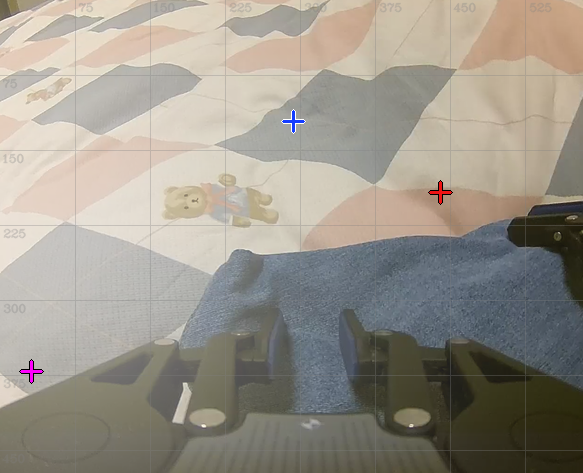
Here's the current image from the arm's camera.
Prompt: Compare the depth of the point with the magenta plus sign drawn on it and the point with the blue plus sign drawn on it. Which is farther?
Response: the point with the blue plus sign drawn on it

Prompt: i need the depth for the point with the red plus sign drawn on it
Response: about 23 cm

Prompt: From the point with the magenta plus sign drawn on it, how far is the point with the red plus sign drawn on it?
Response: about 29 cm

